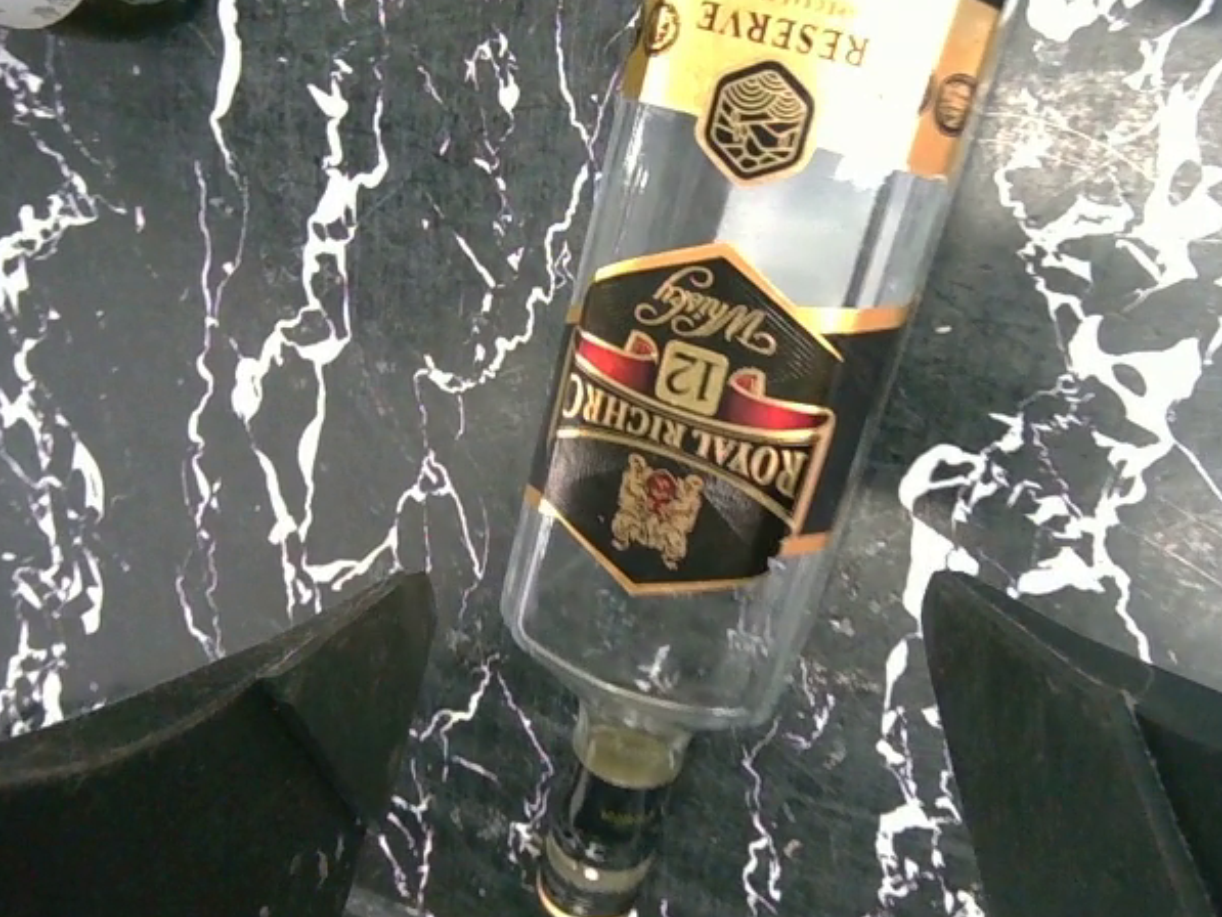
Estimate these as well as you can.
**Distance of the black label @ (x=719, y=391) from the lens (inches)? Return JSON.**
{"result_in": 6.5}

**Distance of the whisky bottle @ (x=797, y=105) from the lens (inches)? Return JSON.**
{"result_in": 5.8}

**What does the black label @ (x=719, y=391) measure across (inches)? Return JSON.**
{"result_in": 2.3}

